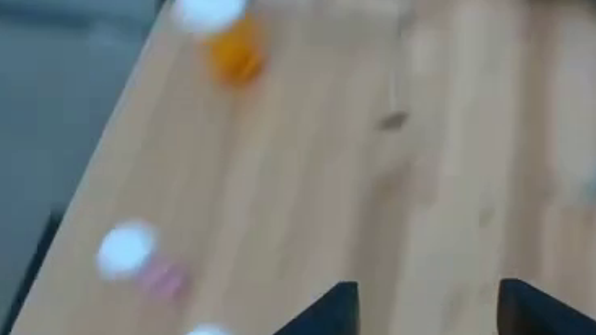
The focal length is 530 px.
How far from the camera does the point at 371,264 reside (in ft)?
1.572

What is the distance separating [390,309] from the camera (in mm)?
456

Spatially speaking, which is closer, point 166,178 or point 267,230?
point 267,230

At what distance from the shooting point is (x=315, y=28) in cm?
42.8

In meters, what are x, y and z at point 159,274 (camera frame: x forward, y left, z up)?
(0.346, 0.086, -0.068)

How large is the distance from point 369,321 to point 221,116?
21.5 centimetres

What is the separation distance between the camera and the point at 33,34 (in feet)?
6.267

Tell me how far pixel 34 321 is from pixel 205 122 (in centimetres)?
16.9

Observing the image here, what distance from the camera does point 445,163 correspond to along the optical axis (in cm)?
51.8

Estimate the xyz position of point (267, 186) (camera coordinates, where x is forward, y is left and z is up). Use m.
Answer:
(0.367, 0.020, -0.013)

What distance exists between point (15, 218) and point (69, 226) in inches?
52.71

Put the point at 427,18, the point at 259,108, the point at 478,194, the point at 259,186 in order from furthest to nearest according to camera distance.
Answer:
the point at 427,18 → the point at 478,194 → the point at 259,108 → the point at 259,186

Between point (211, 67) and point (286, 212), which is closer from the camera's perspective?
point (286, 212)

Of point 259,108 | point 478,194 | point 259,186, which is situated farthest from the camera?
point 478,194

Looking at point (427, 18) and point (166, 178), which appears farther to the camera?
point (427, 18)

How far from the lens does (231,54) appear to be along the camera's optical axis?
38.8 centimetres

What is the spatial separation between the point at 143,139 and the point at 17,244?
1.305 meters

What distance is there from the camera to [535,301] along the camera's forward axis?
0.281 ft

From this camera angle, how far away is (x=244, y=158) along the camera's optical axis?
1.250ft

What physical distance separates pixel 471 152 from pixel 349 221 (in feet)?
0.757

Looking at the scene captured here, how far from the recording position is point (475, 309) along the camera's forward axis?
44.3 centimetres

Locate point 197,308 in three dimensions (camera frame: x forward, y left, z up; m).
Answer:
(0.334, 0.061, -0.088)

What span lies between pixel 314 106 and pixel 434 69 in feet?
0.781
